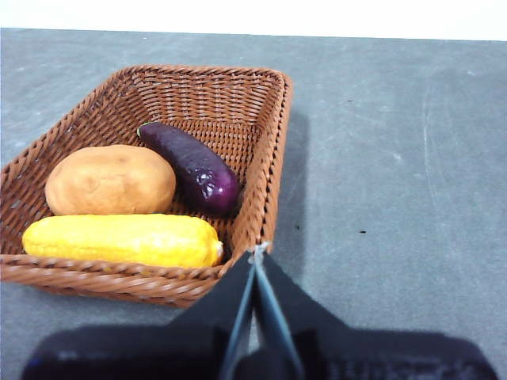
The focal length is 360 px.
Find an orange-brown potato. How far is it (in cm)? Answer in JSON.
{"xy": [109, 180], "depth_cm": 23.6}
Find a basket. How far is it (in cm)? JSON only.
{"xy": [265, 143], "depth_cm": 30.0}
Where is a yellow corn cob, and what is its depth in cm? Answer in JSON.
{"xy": [123, 239], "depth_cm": 21.4}
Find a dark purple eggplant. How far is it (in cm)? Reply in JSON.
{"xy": [191, 166], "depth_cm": 27.4}
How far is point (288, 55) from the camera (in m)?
0.599
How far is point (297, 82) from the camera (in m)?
0.513
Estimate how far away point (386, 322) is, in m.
0.226
